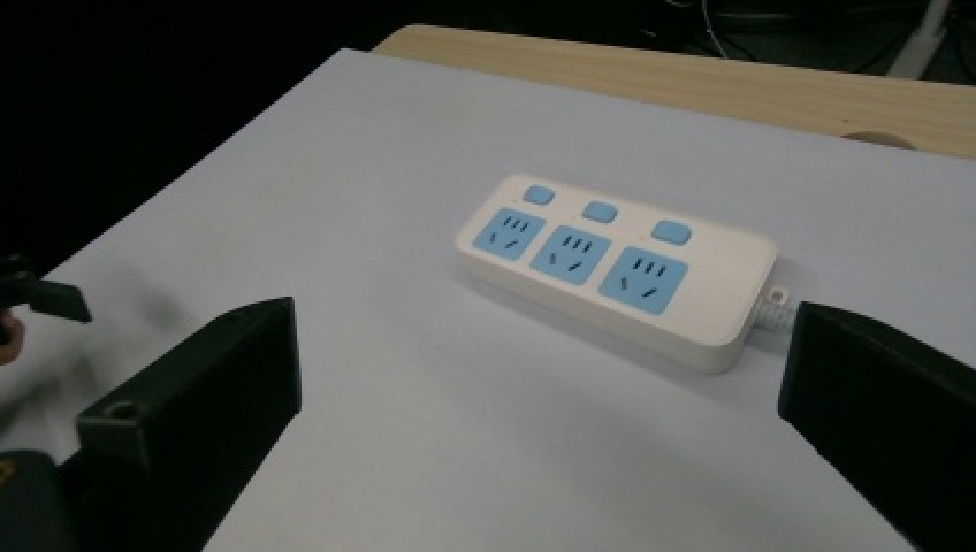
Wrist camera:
**Need the power strip at pixel [654, 272]'s length. Give it in mm. Answer in JSON.**
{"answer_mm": 164}

